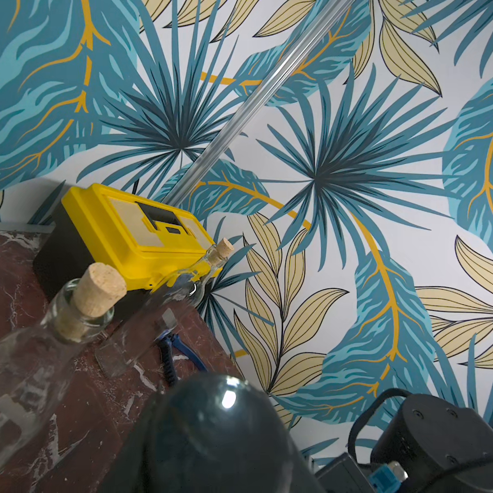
The cork located at column 99, row 290 closer than 3 centimetres to the fingertips?
No
Is the bottle located at column 179, row 291 leftwards compared to the claw?
Yes
how far in front of the tool tip is the bottle located at column 179, row 291, along the approach
A rough figure will do. Don't use digits.
Twenty-five centimetres
